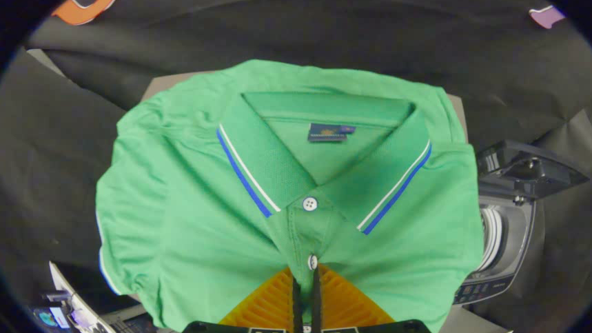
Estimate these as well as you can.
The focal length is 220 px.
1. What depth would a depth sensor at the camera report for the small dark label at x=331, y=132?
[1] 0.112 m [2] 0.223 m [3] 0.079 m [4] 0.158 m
4
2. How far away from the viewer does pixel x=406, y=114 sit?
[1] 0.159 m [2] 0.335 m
1
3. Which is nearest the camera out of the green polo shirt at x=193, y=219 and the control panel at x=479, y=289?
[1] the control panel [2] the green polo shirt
2
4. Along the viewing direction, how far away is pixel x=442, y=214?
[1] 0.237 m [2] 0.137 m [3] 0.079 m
2
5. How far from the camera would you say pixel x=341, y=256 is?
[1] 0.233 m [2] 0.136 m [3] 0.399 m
2
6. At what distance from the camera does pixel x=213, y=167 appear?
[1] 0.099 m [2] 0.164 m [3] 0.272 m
2
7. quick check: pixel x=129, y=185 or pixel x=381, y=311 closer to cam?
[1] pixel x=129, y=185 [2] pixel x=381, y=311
2
